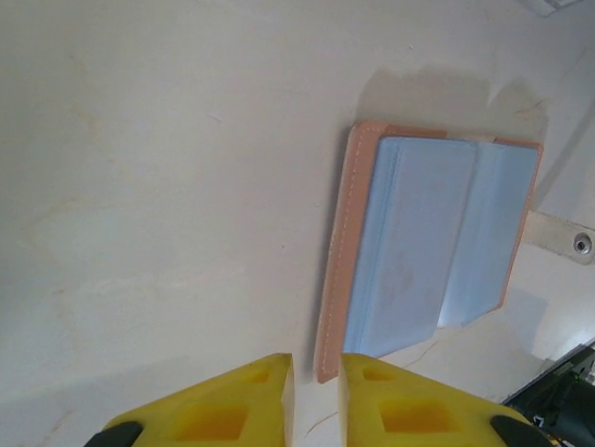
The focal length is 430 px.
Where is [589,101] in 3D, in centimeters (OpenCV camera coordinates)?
(19.5, -8.1, 27.7)

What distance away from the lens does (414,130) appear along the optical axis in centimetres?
16.5

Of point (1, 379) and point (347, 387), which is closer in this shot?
point (347, 387)

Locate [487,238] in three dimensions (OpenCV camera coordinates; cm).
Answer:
(9.8, 0.8, 21.7)

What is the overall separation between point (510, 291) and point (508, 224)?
75 mm

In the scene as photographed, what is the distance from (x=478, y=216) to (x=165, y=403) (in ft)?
0.577

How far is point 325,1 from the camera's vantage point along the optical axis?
0.127 metres

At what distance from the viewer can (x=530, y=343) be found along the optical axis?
0.344m

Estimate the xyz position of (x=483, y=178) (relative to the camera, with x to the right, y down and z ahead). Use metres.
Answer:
(0.087, -0.021, 0.197)

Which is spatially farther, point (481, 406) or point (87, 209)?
point (87, 209)

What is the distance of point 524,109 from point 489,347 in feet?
0.524

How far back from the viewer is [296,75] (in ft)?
0.421

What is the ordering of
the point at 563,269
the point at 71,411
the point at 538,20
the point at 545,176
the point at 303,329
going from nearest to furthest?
the point at 71,411 → the point at 303,329 → the point at 538,20 → the point at 545,176 → the point at 563,269

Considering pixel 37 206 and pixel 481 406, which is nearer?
pixel 481 406

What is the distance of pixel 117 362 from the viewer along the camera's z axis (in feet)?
0.392

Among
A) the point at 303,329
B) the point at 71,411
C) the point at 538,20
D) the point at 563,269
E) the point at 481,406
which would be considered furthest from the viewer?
the point at 563,269

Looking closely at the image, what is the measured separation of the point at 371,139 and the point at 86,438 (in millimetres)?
126

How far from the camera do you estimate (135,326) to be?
0.393ft

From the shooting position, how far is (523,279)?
0.963ft

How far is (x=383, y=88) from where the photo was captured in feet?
0.501

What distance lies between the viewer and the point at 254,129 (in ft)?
0.409

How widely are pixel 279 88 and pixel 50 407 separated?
4.15 inches

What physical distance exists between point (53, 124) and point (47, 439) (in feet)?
0.266
